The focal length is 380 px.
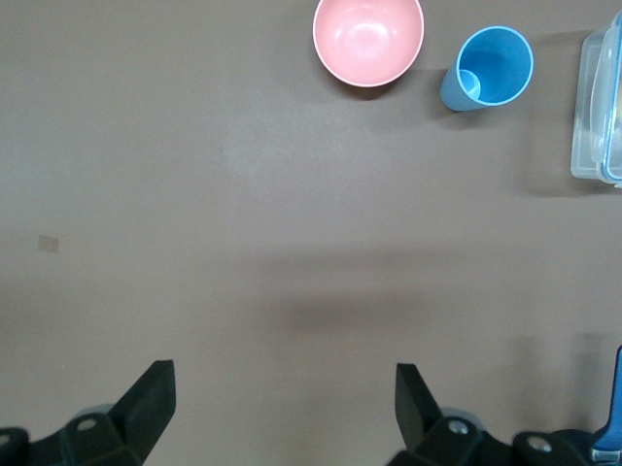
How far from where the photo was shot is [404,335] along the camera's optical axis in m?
0.555

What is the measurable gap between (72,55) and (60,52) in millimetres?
17

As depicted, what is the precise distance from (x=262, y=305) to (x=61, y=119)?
39.2 cm

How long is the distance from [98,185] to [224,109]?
0.216 m

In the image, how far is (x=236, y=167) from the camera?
531 mm

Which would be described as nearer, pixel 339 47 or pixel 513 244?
pixel 339 47

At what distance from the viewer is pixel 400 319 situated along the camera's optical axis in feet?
1.811

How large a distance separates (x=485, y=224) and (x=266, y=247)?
1.024 ft

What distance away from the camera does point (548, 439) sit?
0.312 feet

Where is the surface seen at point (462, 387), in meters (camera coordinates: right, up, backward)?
(0.224, -0.232, -0.564)

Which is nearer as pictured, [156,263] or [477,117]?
[477,117]

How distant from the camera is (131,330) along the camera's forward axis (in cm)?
57.0

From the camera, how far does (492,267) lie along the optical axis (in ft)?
1.760

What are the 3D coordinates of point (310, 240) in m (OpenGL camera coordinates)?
(-0.004, -0.008, -0.540)

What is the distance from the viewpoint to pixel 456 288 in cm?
54.3

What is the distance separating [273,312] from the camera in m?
0.557

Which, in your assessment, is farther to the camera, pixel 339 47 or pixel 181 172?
pixel 181 172

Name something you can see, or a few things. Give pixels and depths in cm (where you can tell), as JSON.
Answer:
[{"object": "blue cup", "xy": [491, 66], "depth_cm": 46.1}, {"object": "clear container", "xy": [598, 108]}, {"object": "pink bowl", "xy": [368, 40], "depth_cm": 49.1}]
